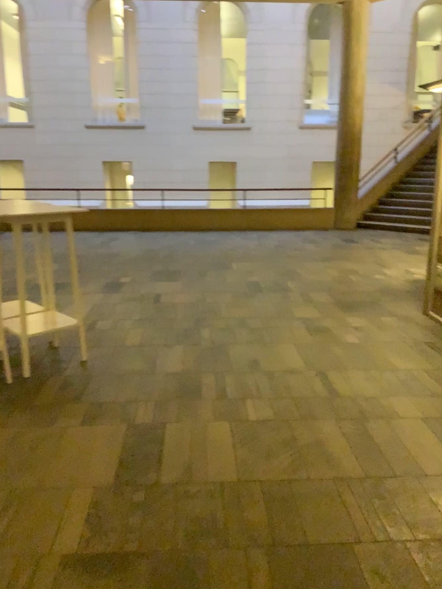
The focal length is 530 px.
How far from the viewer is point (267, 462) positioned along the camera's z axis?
9.17 ft

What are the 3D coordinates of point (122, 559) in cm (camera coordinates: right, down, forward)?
(-38, 104, 212)

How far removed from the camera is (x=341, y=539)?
7.31 feet

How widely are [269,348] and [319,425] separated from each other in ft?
4.27

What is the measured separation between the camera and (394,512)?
2.40m

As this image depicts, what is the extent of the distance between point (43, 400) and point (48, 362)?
2.13 ft

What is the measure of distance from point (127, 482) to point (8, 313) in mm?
2048

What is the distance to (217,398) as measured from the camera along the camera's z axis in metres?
3.54

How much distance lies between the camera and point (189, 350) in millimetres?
4339

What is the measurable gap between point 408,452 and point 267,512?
94 cm

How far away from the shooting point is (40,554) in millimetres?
2138

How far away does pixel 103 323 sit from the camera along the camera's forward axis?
499 cm

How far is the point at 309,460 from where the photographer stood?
281 cm

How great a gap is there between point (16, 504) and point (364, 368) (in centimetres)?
258

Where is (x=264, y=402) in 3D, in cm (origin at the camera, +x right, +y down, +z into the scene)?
(28, 70, 347)

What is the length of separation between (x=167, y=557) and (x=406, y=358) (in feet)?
8.96

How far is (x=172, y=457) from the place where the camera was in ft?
9.32

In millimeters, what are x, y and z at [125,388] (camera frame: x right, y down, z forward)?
(-654, 640, 3664)
